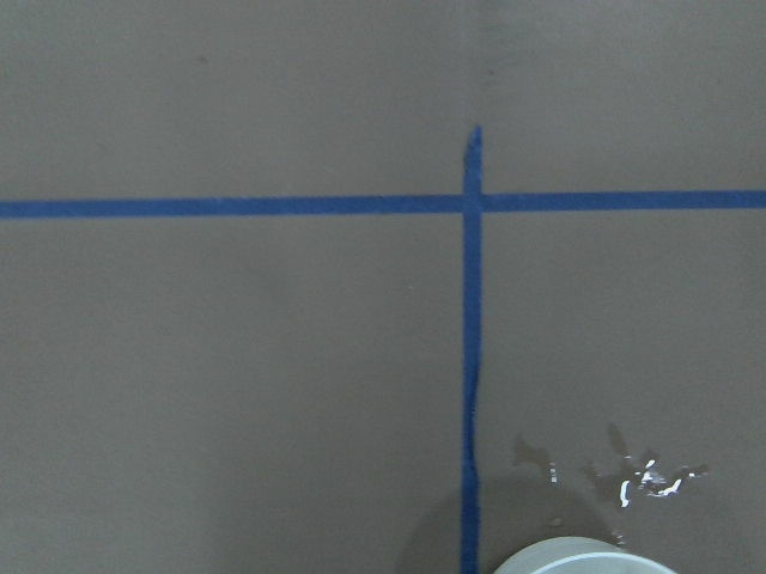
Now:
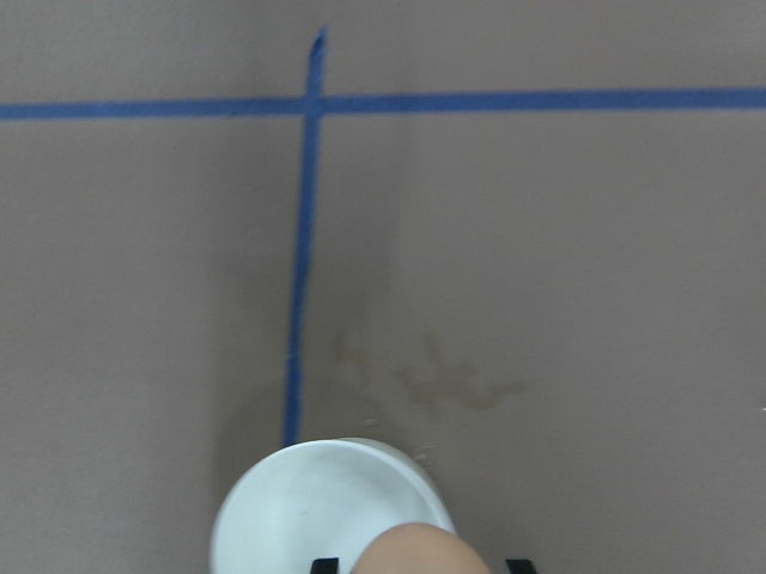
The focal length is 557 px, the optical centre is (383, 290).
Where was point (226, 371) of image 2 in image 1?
[393, 487]
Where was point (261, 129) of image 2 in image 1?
[419, 230]
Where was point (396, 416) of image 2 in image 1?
[584, 513]
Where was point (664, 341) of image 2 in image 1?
out of view
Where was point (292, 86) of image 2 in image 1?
[448, 184]
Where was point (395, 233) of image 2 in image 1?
[569, 328]
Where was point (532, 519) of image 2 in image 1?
out of view
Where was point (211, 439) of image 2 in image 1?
[380, 564]
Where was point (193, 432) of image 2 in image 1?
[358, 559]
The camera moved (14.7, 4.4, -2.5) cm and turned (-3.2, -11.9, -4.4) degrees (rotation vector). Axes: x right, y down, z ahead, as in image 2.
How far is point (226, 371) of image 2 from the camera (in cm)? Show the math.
Same point in image 1: (393, 487)
Lens distortion: small
Corrected for the turn = (393, 487) rotated by (3.2, 11.9, 4.4) degrees = (495, 461)
Parallax in x = 495 - 226 = 269 px
Pixels from centre = 495 - 383 = 112 px
Depth = (focal length * move right - pixels from centre * move ahead) / parallax = (557 * 14.7 - 112 * (-2.5)) / 269 = (8187.9 - (-280)) / 269 = 8467.9 / 269 = 31.5 cm
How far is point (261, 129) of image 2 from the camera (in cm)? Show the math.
Same point in image 1: (419, 230)
Lens distortion: small
Corrected for the turn = (419, 230) rotated by (3.2, 11.9, 4.4) degrees = (545, 203)
Parallax in x = 545 - 261 = 284 px
Pixels from centre = 545 - 383 = 162 px
Depth = (focal length * move right - pixels from centre * move ahead) / parallax = (557 * 14.7 - 162 * (-2.5)) / 284 = (8187.9 - (-405)) / 284 = 8592.9 / 284 = 30.3 cm
